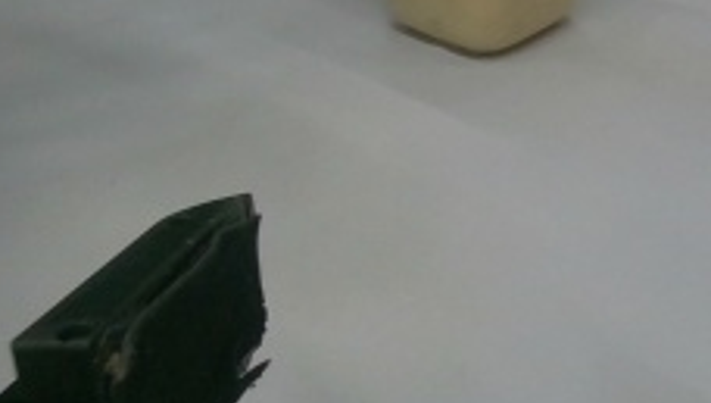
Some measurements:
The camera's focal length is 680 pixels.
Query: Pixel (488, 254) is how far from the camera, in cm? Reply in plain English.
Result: From the lens, pixel (488, 254) is about 22.1 centimetres away.
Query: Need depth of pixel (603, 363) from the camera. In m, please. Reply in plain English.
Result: From the viewpoint of this photo, pixel (603, 363) is 0.179 metres away.
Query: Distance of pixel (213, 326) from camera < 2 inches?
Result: no
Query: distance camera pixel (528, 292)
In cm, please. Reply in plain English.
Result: Pixel (528, 292) has a depth from the camera of 20.5 centimetres.
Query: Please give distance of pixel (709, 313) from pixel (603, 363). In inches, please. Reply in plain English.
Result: Pixel (709, 313) and pixel (603, 363) sit about 1.5 inches from each other.
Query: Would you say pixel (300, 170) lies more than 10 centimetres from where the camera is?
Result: yes
